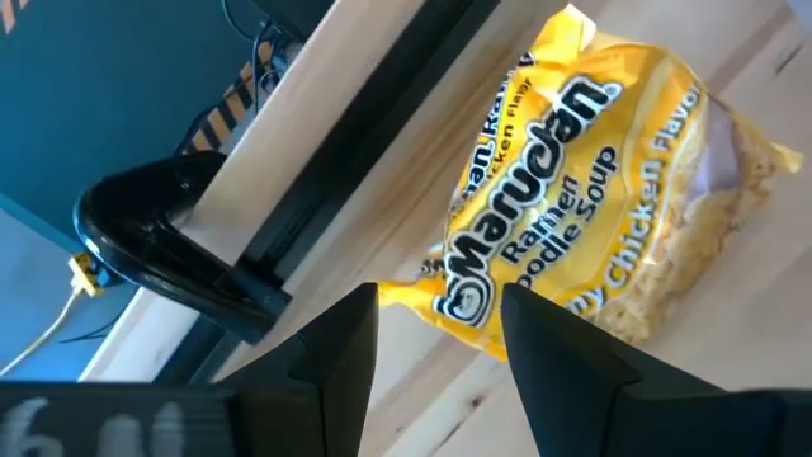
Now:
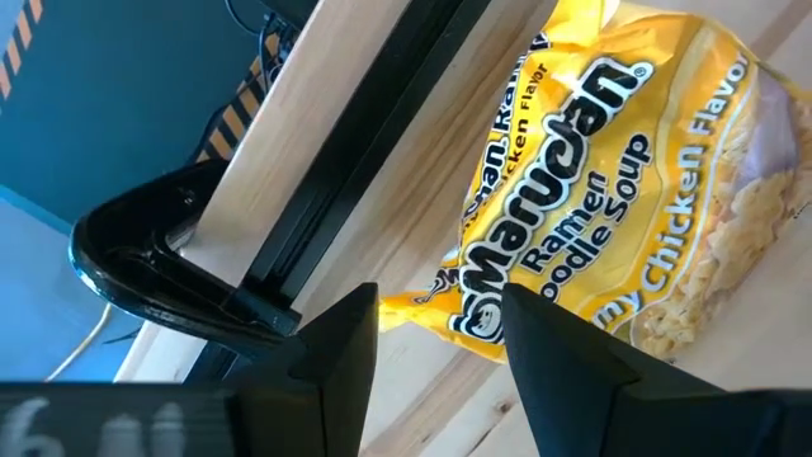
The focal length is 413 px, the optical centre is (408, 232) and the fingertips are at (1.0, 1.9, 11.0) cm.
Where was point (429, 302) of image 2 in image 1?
[416, 284]
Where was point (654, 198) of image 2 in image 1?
[618, 204]
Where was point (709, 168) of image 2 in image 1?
[667, 180]
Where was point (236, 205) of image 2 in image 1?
[235, 191]
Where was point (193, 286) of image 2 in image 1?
[191, 261]
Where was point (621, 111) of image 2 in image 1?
[593, 123]
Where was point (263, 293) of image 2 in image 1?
[256, 273]
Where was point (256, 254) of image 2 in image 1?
[252, 238]
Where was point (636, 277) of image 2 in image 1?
[601, 274]
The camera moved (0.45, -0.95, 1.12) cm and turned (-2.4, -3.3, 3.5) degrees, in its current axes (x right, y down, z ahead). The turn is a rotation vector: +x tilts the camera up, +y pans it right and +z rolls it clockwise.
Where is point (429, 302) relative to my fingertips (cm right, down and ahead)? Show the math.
In image 1: (416, 284)
Lens distortion: small
Without the rotation = (416, 284) rotated by (2.4, 3.3, -3.5) degrees = (442, 265)
Shift in y = 265 − 302 = -37 px
Pixels from centre = 265 − 232 = 33 px
Depth = (focal length × move down − pixels from centre × move ahead) / shift = (413 × (-0.95) − 33 × 1.12) / (-37) = (-392.35 − 36.96) / (-37) = -429.31 / (-37) = 11.6 cm
Right of the camera = (x − centre x) × depth / focal length = (429 − 408) × 11.6 / 413 = 0.6 cm
Down from the camera = (y − centre y) × depth / focal length = (302 − 232) × 11.6 / 413 = 2.0 cm
Offset = (right, down, depth) − fingertips = (0.6, 2.0, 11.6) − (1.0, 1.9, 11.0) = (-0.4, 0.1, 0.6) cm
Between the fingers? maybe
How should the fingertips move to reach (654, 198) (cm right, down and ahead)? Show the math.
In image 1: (618, 204)
Lens distortion: small
Without the rotation = (618, 204) rotated by (2.4, 3.3, -3.5) degrees = (647, 171)
Shift in y = 171 − 198 = -27 px
Pixels from centre = 171 − 232 = -61 px
Depth = (focal length × move down − pixels from centre × move ahead) / shift = (413 × (-0.95) − (-61) × 1.12) / (-27) = (-392.35 − (-68.32)) / (-27) = -324.03 / (-27) = 12.0 cm
Right of the camera = (x − centre x) × depth / focal length = (654 − 408) × 12.0 / 413 = 7.1 cm
Down from the camera = (y − centre y) × depth / focal length = (198 − 232) × 12.0 / 413 = -1.0 cm
Offset = (right, down, depth) − fingertips = (7.1, -1.0, 12.0) − (1.0, 1.9, 11.0) = (6.1, -2.9, 1.0) cm
Between the fingers? no
